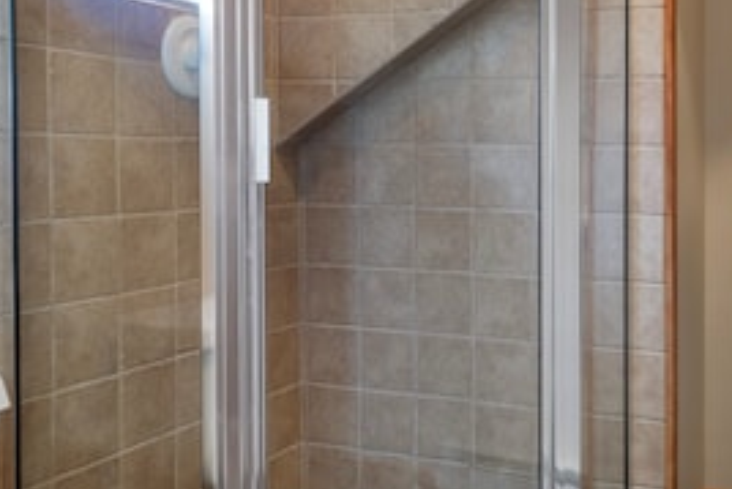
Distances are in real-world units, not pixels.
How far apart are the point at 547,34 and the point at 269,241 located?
0.69 m

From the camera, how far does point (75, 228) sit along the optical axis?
1.68 metres

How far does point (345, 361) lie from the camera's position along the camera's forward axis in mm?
2197

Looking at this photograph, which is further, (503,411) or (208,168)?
(503,411)

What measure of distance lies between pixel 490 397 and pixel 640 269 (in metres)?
0.45

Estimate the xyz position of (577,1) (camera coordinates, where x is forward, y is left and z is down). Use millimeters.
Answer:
(1772, -430, -492)

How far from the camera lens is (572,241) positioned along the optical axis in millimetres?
1780

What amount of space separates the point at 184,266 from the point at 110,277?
0.74ft

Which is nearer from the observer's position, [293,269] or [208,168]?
[208,168]

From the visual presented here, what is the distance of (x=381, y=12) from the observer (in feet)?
6.58

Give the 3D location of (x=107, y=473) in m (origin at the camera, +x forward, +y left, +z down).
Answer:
(1.76, 0.46, 0.42)

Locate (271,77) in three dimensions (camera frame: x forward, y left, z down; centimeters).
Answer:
(159, 16, -29)

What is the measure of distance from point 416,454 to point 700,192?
1.07 m

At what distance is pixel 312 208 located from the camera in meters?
1.97

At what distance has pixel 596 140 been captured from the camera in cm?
194

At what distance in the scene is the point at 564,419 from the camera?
5.95 feet

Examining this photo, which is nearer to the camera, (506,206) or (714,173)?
(506,206)

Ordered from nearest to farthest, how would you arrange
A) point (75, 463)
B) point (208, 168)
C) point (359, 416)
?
point (208, 168), point (75, 463), point (359, 416)

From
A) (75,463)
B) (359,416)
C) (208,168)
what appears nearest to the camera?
(208,168)

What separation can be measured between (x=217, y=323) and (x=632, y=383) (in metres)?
1.05

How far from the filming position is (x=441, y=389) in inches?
84.2

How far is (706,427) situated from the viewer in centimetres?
260

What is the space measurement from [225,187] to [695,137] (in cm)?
146
